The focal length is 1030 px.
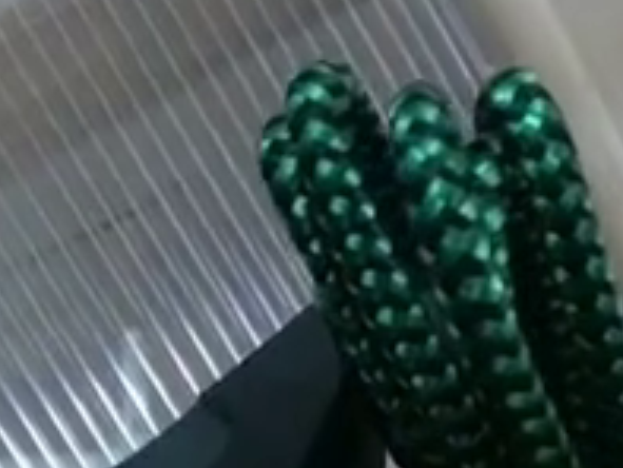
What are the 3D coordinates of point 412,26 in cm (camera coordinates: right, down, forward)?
(1.4, -2.8, 13.5)

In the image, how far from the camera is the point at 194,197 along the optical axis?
144mm

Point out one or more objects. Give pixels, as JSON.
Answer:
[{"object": "green USB-C cable", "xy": [450, 254]}]

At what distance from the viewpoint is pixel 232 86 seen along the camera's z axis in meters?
0.140

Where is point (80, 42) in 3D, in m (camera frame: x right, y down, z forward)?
(-0.031, -0.026, 0.141)

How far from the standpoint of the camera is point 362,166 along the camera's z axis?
0.088 meters

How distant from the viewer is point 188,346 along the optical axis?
14.8 cm

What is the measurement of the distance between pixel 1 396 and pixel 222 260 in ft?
0.123

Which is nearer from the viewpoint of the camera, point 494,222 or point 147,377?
point 494,222

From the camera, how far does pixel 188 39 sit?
0.457 feet

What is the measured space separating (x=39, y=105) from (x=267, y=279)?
3.9cm

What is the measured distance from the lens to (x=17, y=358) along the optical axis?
15.1cm

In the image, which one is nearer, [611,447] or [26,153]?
[611,447]

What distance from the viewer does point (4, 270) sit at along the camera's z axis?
149mm

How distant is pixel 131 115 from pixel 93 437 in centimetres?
4.6

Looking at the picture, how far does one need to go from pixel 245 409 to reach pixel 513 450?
2.8cm

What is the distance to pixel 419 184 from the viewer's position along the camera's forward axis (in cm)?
8.6
